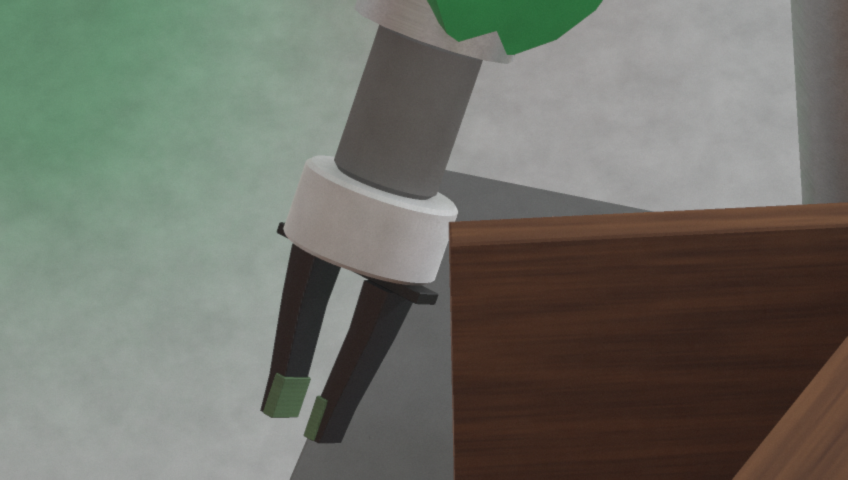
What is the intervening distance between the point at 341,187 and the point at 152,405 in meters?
1.576

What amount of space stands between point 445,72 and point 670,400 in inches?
8.33

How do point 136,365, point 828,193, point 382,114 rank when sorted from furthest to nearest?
point 136,365 → point 828,193 → point 382,114

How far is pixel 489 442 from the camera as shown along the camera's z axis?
3.955 ft

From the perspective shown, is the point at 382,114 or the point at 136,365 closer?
the point at 382,114

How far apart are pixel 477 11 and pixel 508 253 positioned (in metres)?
0.197

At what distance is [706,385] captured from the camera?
118.4 centimetres

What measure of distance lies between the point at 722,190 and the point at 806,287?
75.46 inches

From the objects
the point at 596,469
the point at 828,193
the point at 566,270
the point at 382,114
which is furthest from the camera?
the point at 828,193

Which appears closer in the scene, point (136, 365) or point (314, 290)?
point (314, 290)

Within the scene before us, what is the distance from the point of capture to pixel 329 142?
10.218 ft

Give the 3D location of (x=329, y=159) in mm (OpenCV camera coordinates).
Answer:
(-46, -40, 1353)

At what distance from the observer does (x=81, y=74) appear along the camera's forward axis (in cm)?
320.1

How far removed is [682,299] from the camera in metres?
1.144

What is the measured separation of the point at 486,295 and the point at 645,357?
0.081m

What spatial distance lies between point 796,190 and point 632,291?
193.8 cm

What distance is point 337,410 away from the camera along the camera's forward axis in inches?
52.93

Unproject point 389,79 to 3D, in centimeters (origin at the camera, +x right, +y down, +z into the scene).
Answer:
(-1.6, -7.6, 130.9)

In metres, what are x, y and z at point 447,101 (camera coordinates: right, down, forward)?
(0.011, -0.066, 1.312)

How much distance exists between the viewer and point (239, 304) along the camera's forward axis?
9.668 feet

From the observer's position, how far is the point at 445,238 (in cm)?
133.2

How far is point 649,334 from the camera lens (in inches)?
45.61

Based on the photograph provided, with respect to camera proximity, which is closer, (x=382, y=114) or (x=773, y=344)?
(x=773, y=344)
